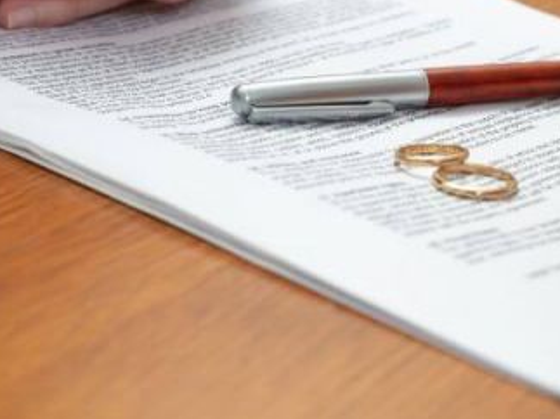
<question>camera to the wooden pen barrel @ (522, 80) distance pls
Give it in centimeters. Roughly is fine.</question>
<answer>76cm</answer>
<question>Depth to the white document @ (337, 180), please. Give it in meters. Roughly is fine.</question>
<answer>0.70m</answer>
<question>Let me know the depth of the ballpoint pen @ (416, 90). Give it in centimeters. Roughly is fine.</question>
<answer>75cm</answer>
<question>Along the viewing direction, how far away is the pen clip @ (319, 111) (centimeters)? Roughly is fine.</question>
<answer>74cm</answer>
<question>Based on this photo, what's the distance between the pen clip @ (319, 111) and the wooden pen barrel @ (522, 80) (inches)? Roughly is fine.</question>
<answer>2in</answer>
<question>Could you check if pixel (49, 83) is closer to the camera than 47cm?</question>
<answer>nope</answer>
